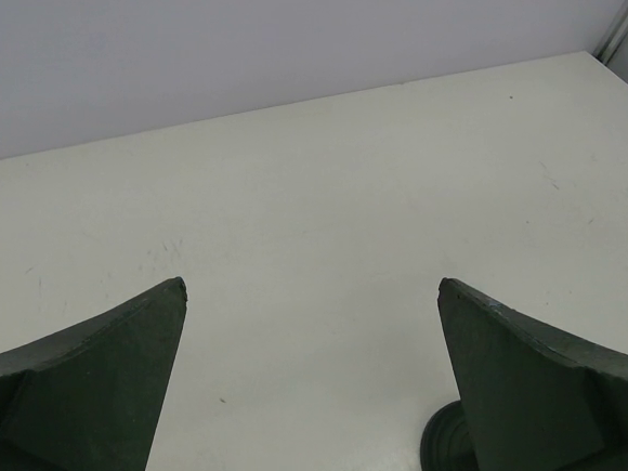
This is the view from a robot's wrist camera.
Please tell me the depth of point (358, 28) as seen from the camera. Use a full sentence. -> From the viewpoint of this photo, point (358, 28) is 24.6 inches away.
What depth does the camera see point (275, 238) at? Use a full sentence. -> Relative to the camera, point (275, 238) sits at a depth of 21.0 inches.
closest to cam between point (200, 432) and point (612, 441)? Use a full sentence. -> Point (200, 432) and point (612, 441) differ in depth, and the closer of them is point (612, 441).
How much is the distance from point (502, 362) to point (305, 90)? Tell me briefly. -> Straight-line distance, point (502, 362) to point (305, 90): 25.3 inches.
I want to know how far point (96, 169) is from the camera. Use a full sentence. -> Point (96, 169) lies at roughly 23.5 inches from the camera.
